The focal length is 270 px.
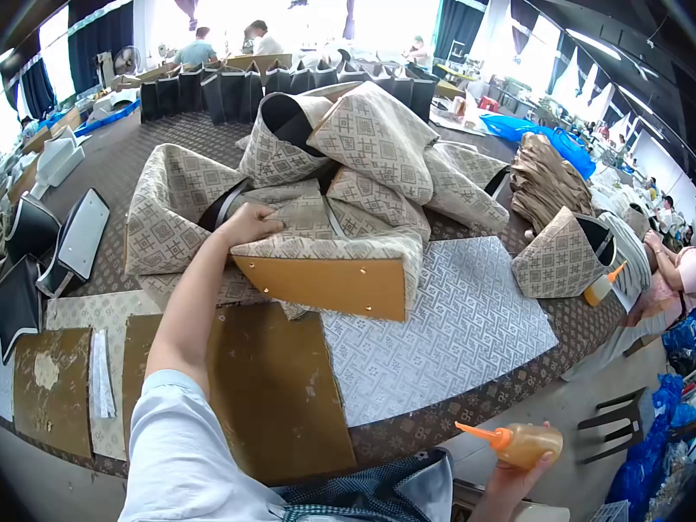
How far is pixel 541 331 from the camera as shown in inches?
19.96

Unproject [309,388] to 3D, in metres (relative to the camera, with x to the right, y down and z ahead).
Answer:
(-0.062, 0.204, 0.389)

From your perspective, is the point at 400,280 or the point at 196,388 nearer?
the point at 196,388

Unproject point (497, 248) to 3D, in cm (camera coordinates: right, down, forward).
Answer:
(41.7, -3.5, 66.3)

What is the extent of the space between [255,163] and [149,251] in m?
0.256

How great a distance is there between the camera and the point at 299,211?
0.489 metres

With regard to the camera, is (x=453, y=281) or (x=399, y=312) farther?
(x=453, y=281)

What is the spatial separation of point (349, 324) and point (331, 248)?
197 mm

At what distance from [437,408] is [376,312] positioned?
0.225 m

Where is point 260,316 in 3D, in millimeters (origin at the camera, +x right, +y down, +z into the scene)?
(-158, 101, 458)

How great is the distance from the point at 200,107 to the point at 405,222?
50.17 inches

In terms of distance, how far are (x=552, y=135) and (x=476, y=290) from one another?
1.143 metres

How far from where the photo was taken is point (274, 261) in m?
0.381

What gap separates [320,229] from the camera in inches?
20.59

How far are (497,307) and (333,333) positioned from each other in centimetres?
38.3

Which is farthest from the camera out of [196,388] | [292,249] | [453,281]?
[453,281]

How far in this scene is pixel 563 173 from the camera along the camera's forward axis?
24.64 inches

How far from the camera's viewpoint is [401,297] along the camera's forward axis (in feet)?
1.102

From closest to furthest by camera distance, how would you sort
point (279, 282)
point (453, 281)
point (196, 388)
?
point (196, 388), point (279, 282), point (453, 281)

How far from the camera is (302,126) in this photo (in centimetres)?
54.8

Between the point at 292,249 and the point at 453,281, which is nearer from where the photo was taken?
the point at 292,249

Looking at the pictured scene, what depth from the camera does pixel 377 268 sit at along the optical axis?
0.326 metres

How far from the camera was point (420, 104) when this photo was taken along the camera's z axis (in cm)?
106.3
